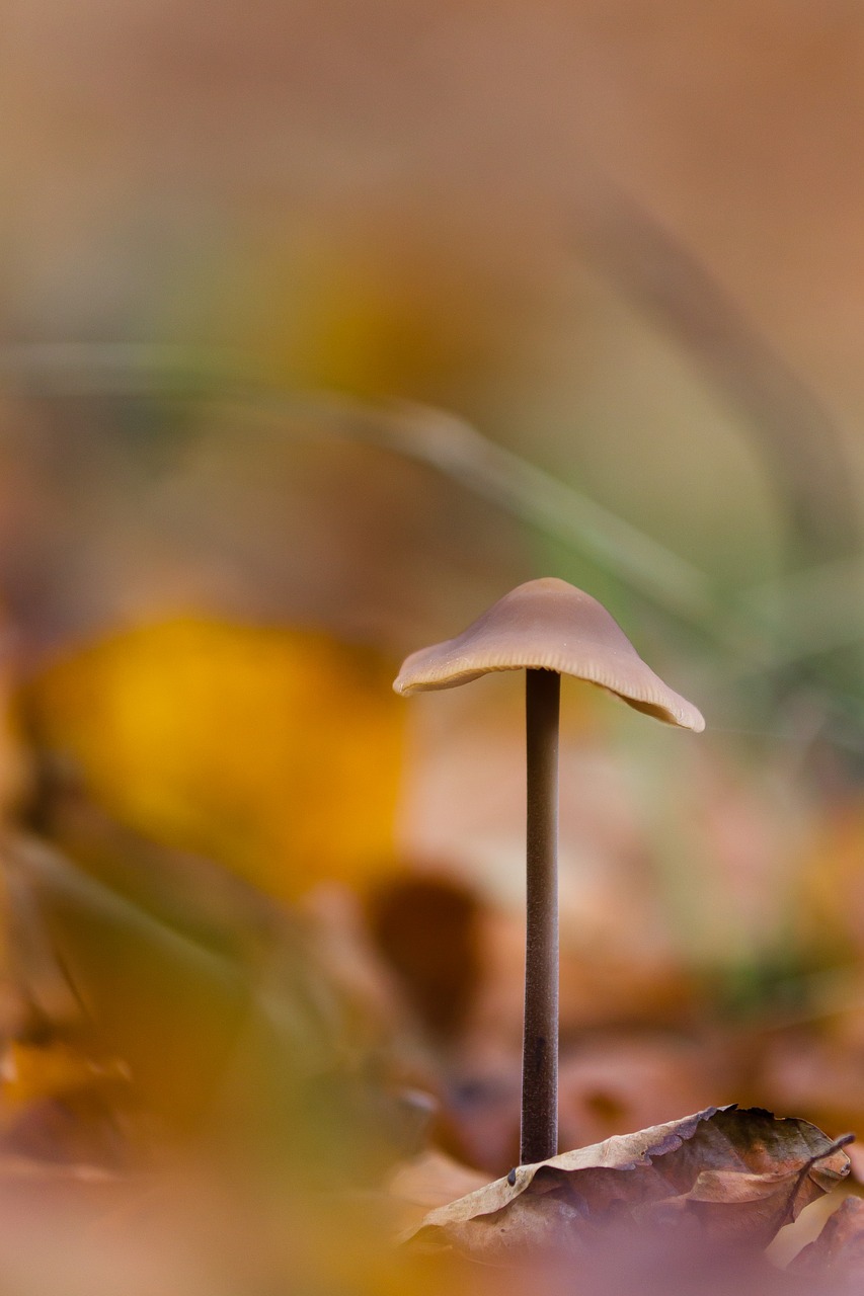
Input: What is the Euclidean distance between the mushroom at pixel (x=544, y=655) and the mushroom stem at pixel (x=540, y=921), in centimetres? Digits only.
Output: 2.9
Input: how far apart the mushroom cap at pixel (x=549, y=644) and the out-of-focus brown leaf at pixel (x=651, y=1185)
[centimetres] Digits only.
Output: 5.1
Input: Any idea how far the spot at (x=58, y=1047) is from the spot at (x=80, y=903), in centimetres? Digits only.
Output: 3.2
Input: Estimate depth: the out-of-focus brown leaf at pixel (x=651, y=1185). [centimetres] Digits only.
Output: 16.5
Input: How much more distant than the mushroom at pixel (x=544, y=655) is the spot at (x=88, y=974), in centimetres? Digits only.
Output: 4.1
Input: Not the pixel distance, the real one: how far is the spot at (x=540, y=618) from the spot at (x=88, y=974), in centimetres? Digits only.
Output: 7.4
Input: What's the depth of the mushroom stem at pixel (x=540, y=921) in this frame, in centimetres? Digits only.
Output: 17.9
